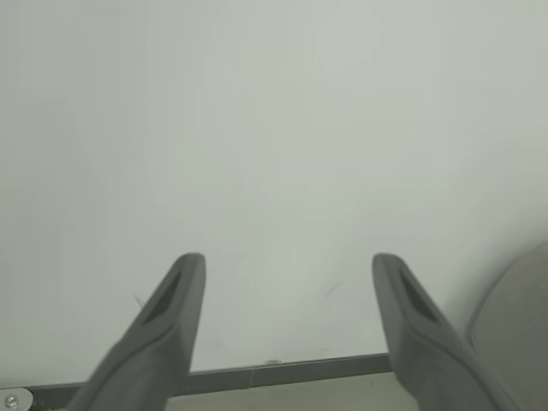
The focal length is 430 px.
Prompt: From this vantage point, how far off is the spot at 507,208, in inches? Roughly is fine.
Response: From where the picture was taken, the spot at 507,208 is about 24in away.

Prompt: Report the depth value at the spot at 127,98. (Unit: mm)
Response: Looking through the camera, the spot at 127,98 is about 418mm away.

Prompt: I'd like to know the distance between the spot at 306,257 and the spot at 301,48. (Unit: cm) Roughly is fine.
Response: The straight-line distance between the spot at 306,257 and the spot at 301,48 is 27cm.

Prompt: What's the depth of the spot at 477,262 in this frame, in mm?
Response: In this image, the depth of the spot at 477,262 is roughly 648mm.

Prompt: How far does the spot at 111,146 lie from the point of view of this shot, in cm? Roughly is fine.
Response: From where the picture was taken, the spot at 111,146 is about 44cm away.

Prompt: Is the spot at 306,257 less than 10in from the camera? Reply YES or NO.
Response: NO

